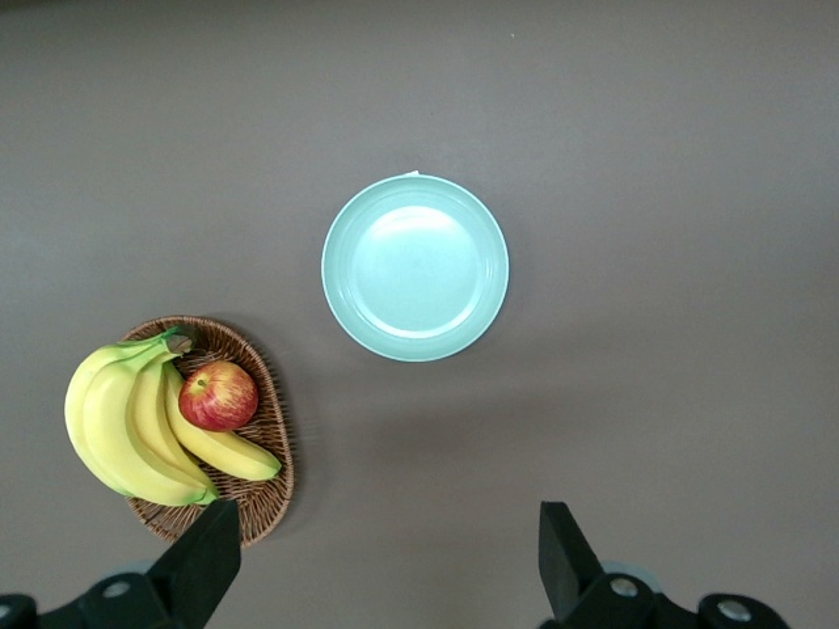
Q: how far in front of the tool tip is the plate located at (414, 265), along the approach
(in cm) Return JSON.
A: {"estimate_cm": 40}
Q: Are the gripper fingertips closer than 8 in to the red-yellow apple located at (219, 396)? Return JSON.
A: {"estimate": false}
